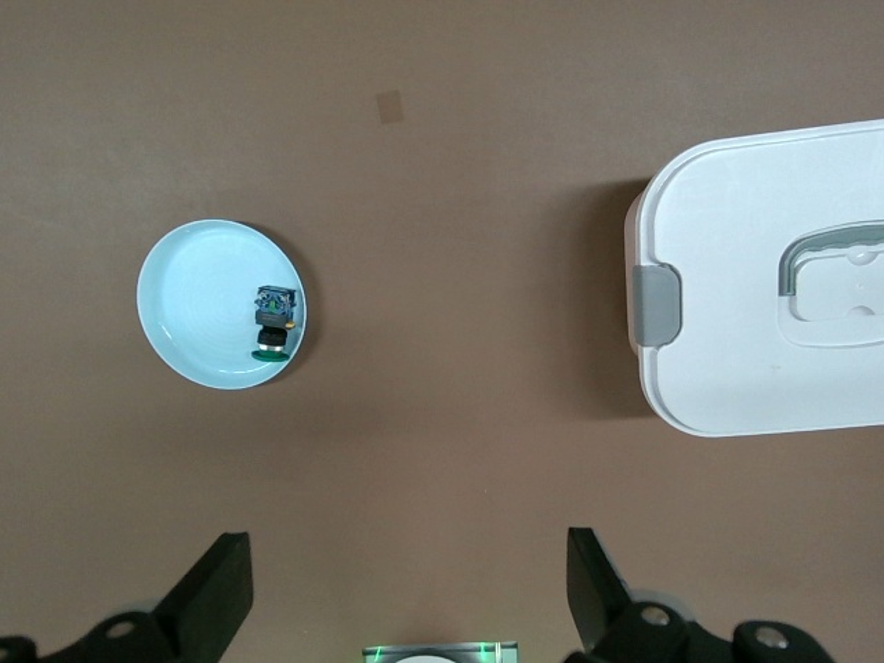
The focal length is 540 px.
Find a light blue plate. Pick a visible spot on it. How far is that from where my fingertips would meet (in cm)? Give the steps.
Where the fingertips would meet: at (412, 539), depth ≈ 16.4 cm
Light blue plate: at (203, 272), depth ≈ 58.2 cm
Forward = object depth - fingertip depth = 58.2 - 16.4 = 41.8 cm
Right of the fingertips ≈ -25.5 cm
Down from the fingertips ≈ -13.3 cm
Distance = sqrt(forward^2 + right^2 + down^2) = sqrt(41.8^2 + (-25.5)^2 + (-13.3)^2) = 50.7 cm
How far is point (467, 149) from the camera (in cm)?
54.3
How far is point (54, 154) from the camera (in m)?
0.56
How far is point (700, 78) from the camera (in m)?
0.52
